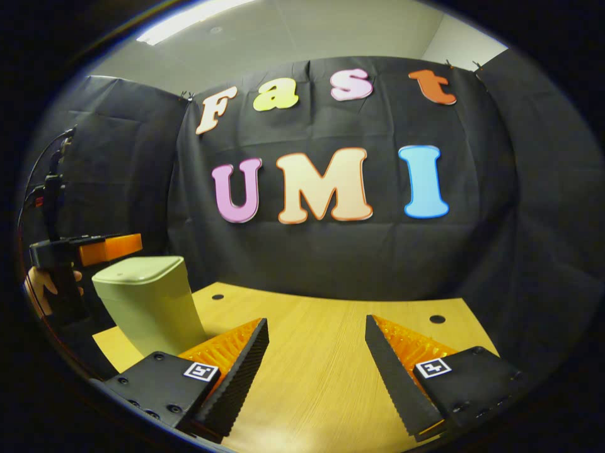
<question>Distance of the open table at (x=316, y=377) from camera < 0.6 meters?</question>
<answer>yep</answer>
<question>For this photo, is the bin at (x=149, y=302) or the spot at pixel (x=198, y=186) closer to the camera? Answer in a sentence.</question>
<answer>The bin at (x=149, y=302) is closest.</answer>
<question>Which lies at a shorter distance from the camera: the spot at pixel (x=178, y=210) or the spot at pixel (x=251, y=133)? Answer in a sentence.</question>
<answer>That would be the spot at pixel (x=251, y=133).</answer>
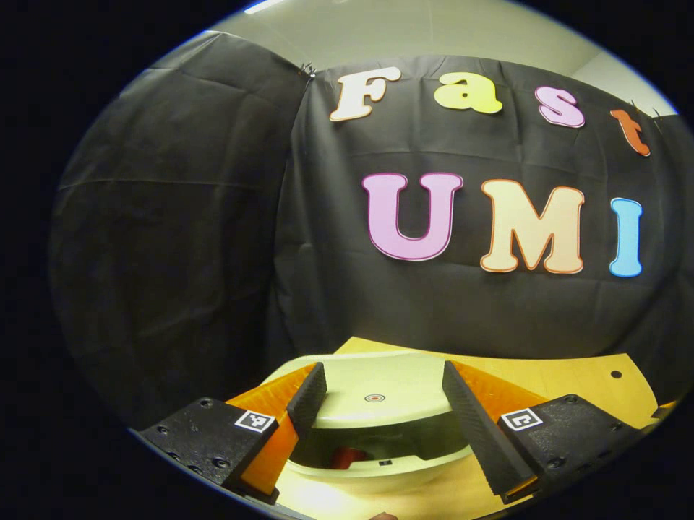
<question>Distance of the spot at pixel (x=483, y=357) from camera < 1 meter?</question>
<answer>yep</answer>
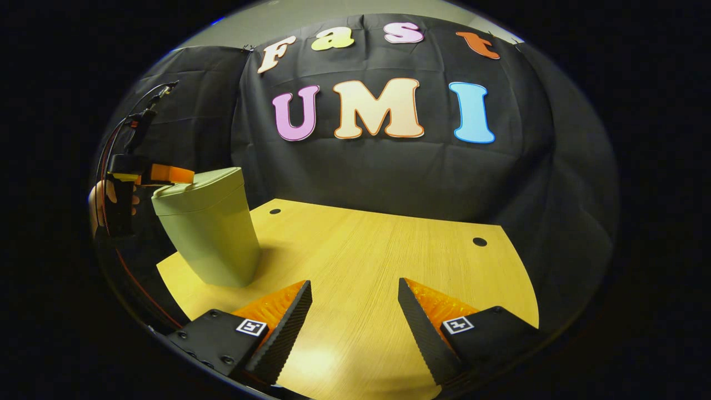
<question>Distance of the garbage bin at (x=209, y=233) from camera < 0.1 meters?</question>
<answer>nope</answer>
